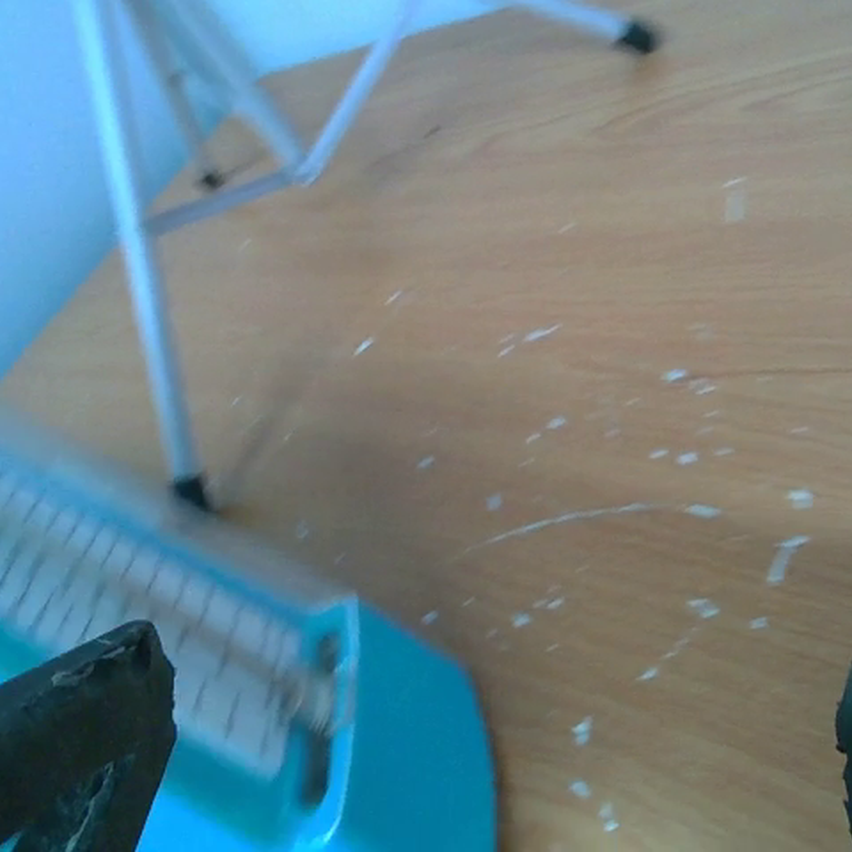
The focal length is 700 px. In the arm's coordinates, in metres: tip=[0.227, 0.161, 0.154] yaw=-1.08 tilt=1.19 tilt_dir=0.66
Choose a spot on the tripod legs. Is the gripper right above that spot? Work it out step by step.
Tripod legs: pixel (146, 267)
Spot straight below the gripper: (717, 825)
Offset right in the picture: about -0.224 m
Offset up in the picture: about 0.248 m
Picture right, in the arm's axes = (cos(yaw), sin(yaw)) = (cos(-1.08), sin(-1.08)) = (0.471, -0.882)
Picture up, in the arm's axes = (-sin(yaw), cos(yaw)) = (0.882, 0.471)
Move = offset right * picture right + offset up * picture up = -0.224 * (0.471, -0.882) + 0.248 * (0.882, 0.471) = (0.113, 0.314) m
Target = tip + move = (0.227, 0.161) + (0.113, 0.314) = (0.340, 0.475) m
Distance to move = sqrt(0.113^2 + 0.314^2) = 0.334 m
Lined up (within 0.02 m)? 0.334 >= 0.02, so no
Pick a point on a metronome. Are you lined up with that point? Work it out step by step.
Metronome: pixel (377, 764)
Spot straight below the gripper: (717, 825)
Offset right in the picture: about -0.078 m
Offset up in the picture: about 0.010 m
Picture right, in the arm's axes = (cos(yaw), sin(yaw)) = (cos(-1.08), sin(-1.08)) = (0.471, -0.882)
Picture up, in the arm's axes = (-sin(yaw), cos(yaw)) = (0.882, 0.471)
Move = offset right * picture right + offset up * picture up = -0.078 * (0.471, -0.882) + 0.010 * (0.882, 0.471) = (-0.028, 0.074) m
Target = tip + move = (0.227, 0.161) + (-0.028, 0.074) = (0.199, 0.235) m
Distance to move = sqrt((-0.028)^2 + 0.074^2) = 0.079 m
Lined up (within 0.02 m)? 0.079 >= 0.02, so no
